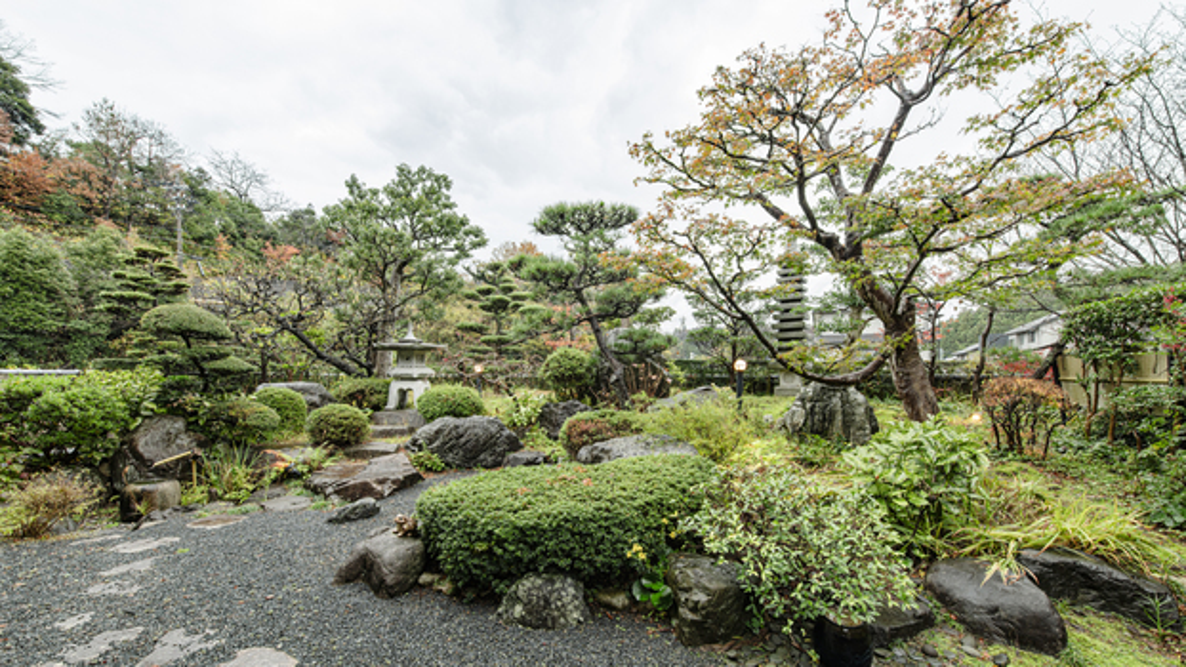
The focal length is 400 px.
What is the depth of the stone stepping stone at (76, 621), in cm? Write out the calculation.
Edge pixels: (53, 626), (94, 613)
True span ≈ 21.4 cm
Apparent span = sqrt((94 - 53)^2 + (626 - 613)^2) = 43 px
Depth = focal length * true span / apparent span = 400 * 21.4 / 43 = 199.1 cm
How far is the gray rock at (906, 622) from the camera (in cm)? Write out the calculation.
Edge pixels: (871, 633), (931, 609)
True span ≈ 31.3 cm
Apparent span = sqrt((931 - 871)^2 + (633 - 609)^2) = 65 px
Depth = focal length * true span / apparent span = 400 * 31.3 / 65 = 192.6 cm
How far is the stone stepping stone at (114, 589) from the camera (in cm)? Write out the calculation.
Edge pixels: (89, 587), (140, 588)
True span ≈ 30.2 cm
Apparent span = sqrt((140 - 89)^2 + (588 - 587)^2) = 51 px
Depth = focal length * true span / apparent span = 400 * 30.2 / 51 = 236.9 cm
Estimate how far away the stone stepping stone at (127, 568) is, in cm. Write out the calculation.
Edge pixels: (99, 575), (155, 560)
True span ≈ 37.3 cm
Apparent span = sqrt((155 - 99)^2 + (575 - 560)^2) = 58 px
Depth = focal length * true span / apparent span = 400 * 37.3 / 58 = 257.2 cm
